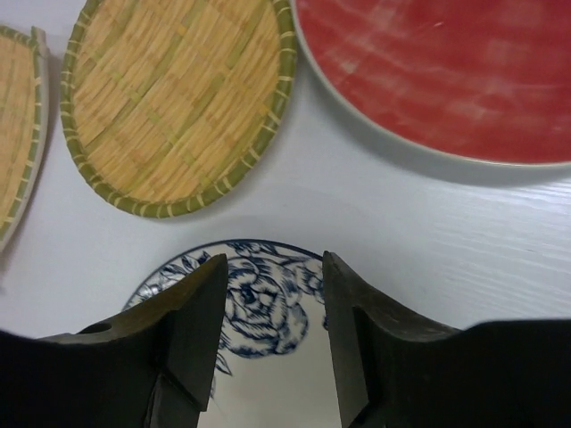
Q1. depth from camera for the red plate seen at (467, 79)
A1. 16.2 cm

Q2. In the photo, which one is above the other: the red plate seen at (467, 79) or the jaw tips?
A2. the red plate seen at (467, 79)

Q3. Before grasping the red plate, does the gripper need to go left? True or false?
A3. false

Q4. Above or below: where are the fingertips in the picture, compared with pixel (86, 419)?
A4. above

